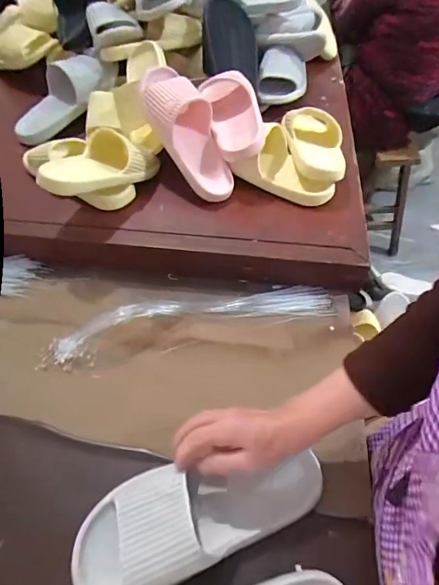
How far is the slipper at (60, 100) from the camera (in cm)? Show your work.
Opposite edges: (24, 144), (115, 63)
Physical span parallel to the image plane ≈ 25.5 cm
Apparent span = √((115 - 24)² + (144 - 63)²) = 122 px
Focal length ≈ 390 px
Depth = focal length · physical span / apparent span = 390 · 25.5 / 122 = 81.5 cm
